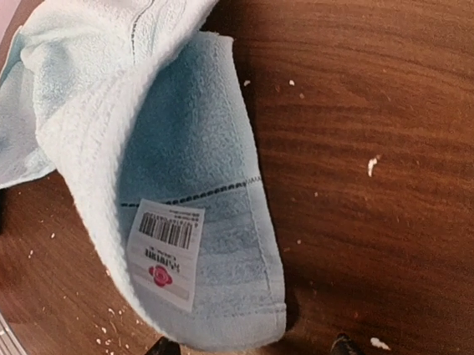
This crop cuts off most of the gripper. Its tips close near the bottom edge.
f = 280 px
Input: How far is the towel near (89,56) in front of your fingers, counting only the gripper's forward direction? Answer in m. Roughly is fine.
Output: 0.12 meters
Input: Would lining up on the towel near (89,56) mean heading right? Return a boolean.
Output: false
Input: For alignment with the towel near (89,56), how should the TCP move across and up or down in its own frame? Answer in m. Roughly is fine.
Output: left 0.11 meters, then up 0.11 meters
